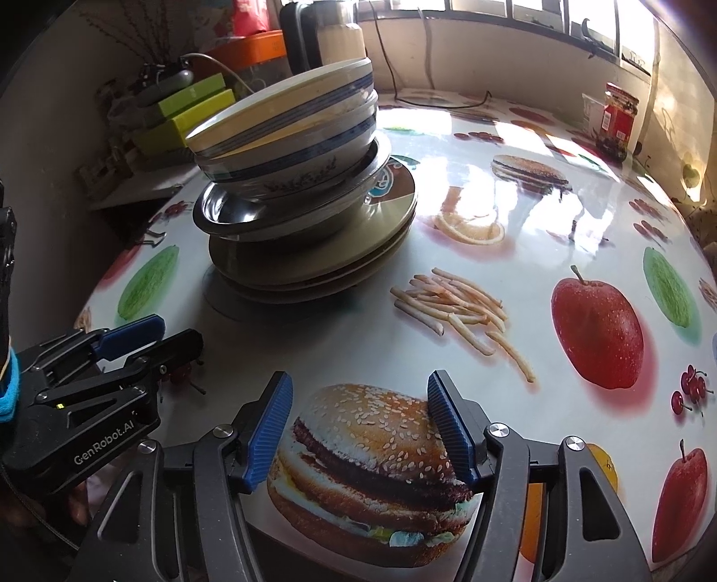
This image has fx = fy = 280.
In this picture, how far from the camera is the point at x=162, y=427?
a. 12.6 centimetres
b. 7.6 centimetres
a. 12.6 centimetres
What's the range from the camera to the point at x=222, y=434?
a. 7.3 centimetres
b. 3.5 centimetres
a. 7.3 centimetres
Give the depth of the point at x=237, y=343 relative to the camera.
a. 26.3 centimetres
b. 9.1 centimetres
c. 15.5 centimetres
c. 15.5 centimetres
